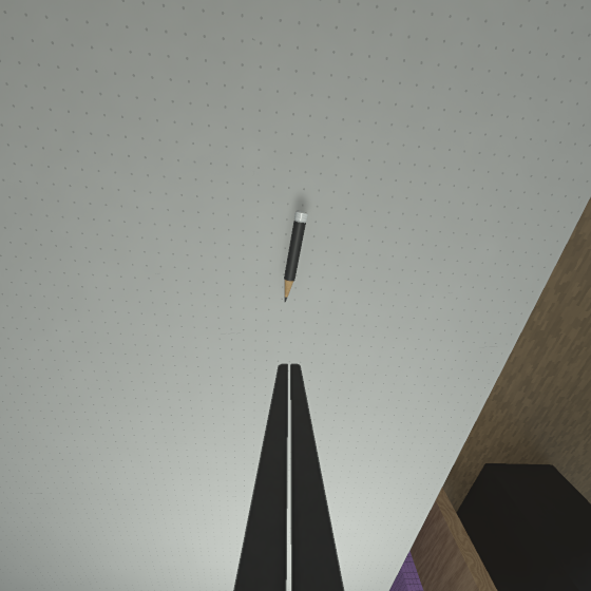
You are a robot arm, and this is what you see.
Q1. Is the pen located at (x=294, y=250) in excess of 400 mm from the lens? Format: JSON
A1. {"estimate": false}

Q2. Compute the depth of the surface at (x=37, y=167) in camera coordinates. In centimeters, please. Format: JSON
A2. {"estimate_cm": 18.9}

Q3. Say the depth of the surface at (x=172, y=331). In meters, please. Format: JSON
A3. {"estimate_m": 0.250}

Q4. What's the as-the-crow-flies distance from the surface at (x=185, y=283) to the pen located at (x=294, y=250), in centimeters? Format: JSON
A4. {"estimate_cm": 11.1}

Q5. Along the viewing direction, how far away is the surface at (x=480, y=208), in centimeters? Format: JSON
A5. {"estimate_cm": 21.1}

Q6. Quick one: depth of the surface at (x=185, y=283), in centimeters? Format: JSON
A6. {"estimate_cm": 23.0}

